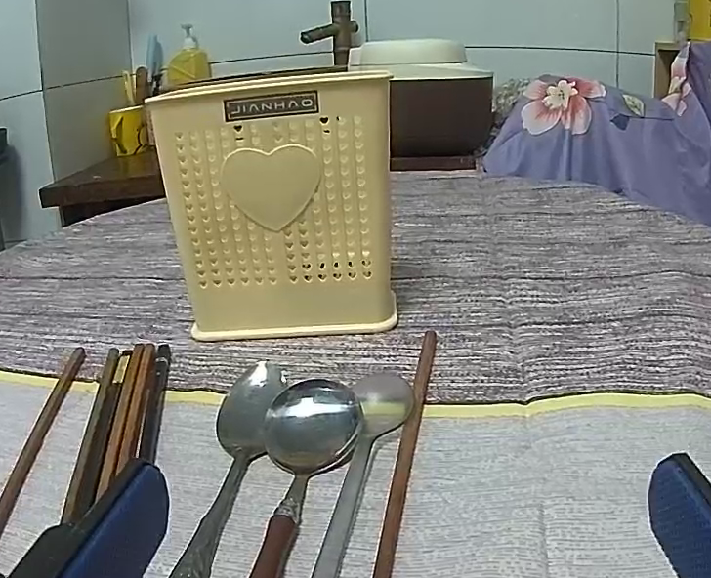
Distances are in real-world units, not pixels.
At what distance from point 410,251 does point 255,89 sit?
230 mm

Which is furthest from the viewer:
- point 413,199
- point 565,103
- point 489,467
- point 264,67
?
point 264,67

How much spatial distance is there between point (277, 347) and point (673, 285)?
27.4 cm

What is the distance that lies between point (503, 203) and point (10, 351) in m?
0.489

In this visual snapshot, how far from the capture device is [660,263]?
1.393 ft

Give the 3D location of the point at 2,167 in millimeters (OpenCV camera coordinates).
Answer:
(-734, -248, 1069)

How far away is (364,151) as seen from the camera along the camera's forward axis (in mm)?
328

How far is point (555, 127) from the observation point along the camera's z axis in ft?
2.877

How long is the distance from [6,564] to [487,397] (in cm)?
24.0

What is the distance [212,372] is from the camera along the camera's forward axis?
34.0 centimetres

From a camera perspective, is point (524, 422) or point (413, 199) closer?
point (524, 422)

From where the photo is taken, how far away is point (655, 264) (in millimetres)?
426

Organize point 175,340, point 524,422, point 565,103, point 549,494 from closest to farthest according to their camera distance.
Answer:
1. point 549,494
2. point 524,422
3. point 175,340
4. point 565,103

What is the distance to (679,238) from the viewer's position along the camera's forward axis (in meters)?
0.481

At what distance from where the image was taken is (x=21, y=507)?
23.2 cm

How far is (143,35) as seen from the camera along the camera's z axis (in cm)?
133.4

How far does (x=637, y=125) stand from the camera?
865 mm

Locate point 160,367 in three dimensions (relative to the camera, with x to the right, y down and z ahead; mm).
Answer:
(-115, 46, 339)

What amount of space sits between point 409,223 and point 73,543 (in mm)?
520

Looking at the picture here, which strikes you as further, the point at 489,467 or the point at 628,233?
the point at 628,233

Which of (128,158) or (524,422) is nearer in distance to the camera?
(524,422)

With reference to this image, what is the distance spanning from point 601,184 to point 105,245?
700 mm

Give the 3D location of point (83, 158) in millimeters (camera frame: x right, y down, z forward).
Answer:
(-584, -275, 1169)
